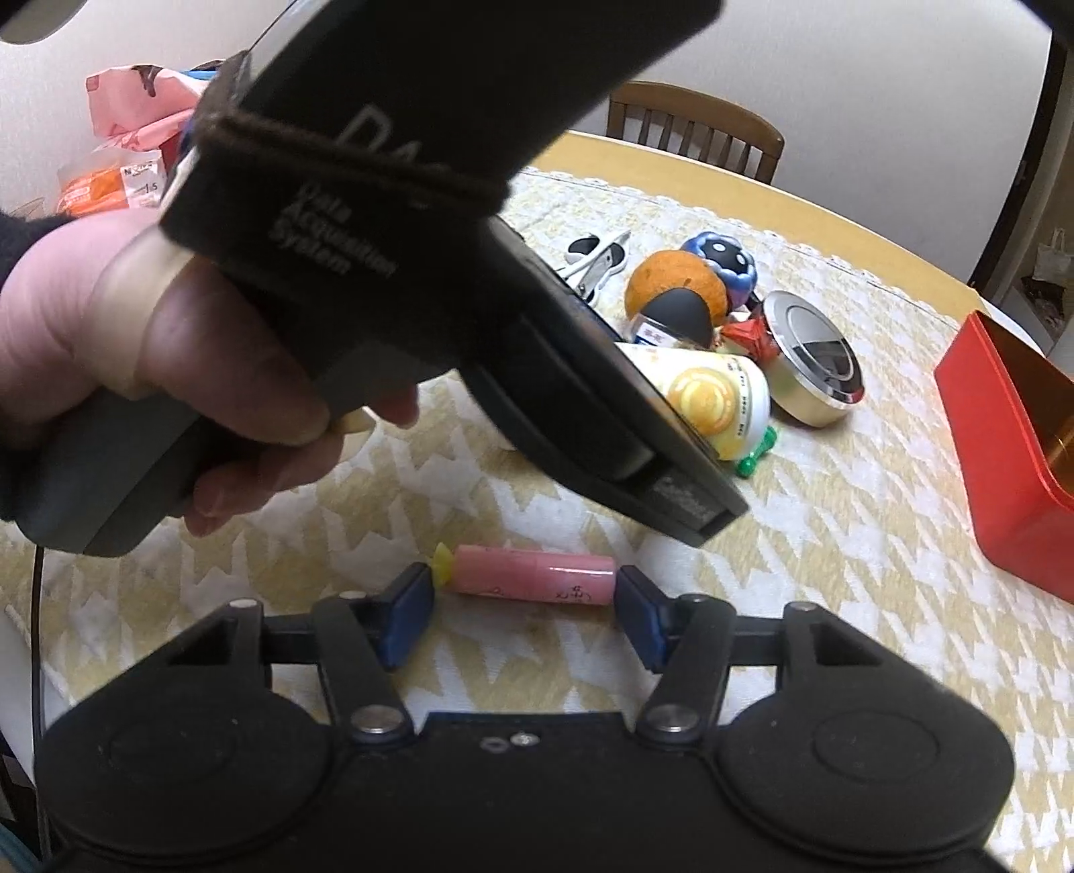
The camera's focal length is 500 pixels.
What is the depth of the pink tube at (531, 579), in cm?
16.3
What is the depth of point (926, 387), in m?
0.27
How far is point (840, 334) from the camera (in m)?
0.24
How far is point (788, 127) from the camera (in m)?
0.87
